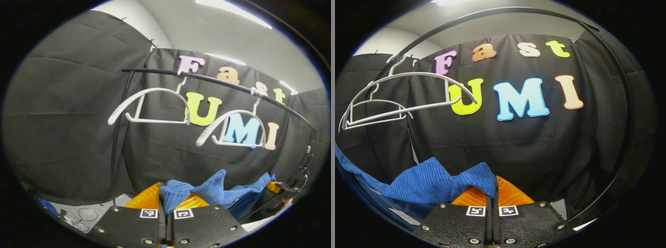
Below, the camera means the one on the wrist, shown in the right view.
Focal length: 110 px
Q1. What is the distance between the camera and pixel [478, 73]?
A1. Estimated at 77.2 centimeters.

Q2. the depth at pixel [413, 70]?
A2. About 82.6 centimeters from the camera.

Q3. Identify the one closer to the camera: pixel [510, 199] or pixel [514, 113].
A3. That would be pixel [510, 199].

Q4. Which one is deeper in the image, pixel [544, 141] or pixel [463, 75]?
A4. I'd go with pixel [463, 75].

